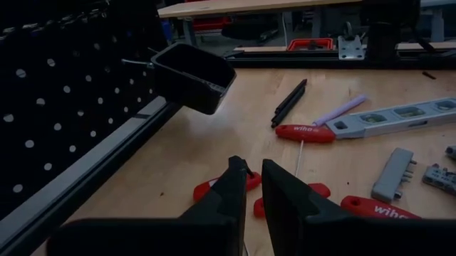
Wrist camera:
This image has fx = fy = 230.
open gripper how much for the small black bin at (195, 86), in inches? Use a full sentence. Side to side, the width of the small black bin at (195, 86) is about 4.3 in.
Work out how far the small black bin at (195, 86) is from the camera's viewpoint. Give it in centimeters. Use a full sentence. The small black bin at (195, 86) appears at a camera distance of 31.8 cm.
